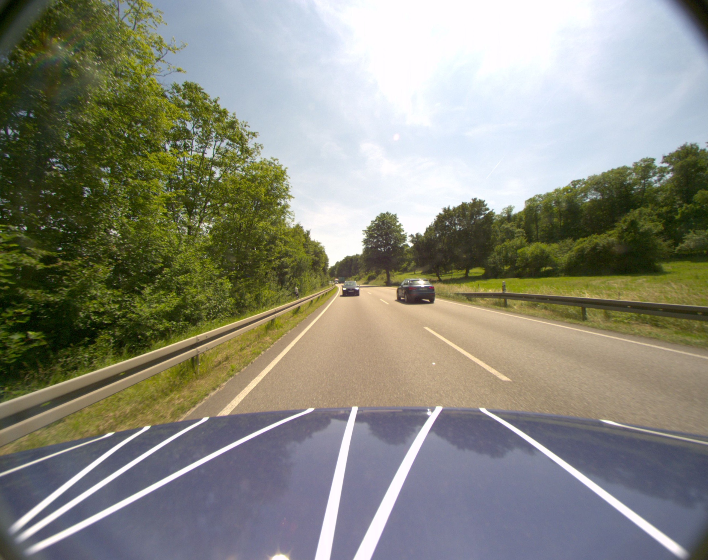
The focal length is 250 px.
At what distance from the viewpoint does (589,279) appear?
31.7 metres

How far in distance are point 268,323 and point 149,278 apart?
3.90 meters

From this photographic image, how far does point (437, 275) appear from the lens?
7946 cm

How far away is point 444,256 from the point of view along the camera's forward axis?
5863cm

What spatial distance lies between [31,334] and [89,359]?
1382mm

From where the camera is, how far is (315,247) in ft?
142

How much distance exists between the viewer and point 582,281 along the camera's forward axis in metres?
29.9

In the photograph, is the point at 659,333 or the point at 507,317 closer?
the point at 659,333

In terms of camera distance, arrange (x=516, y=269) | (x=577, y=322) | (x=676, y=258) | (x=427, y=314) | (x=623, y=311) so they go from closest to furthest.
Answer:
(x=623, y=311) < (x=577, y=322) < (x=427, y=314) < (x=516, y=269) < (x=676, y=258)

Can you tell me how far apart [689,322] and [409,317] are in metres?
7.23

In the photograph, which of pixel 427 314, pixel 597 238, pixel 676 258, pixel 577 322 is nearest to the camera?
pixel 577 322

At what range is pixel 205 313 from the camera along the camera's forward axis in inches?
371

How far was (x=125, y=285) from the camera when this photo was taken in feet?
22.2

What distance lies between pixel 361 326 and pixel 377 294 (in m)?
17.4

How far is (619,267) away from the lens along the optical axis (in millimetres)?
34959

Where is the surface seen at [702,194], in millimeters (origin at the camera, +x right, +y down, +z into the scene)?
(70268, -17831, 50388)

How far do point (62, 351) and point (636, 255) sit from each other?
174 feet

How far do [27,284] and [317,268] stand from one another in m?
42.1

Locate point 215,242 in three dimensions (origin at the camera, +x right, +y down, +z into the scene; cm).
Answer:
(-674, -194, 1197)

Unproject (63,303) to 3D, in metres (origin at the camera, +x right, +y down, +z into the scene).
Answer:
(-5.51, 0.40, 4.70)

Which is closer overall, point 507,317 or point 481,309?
point 507,317

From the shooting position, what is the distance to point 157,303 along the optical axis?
20.0 ft

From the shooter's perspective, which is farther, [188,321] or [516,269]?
[516,269]
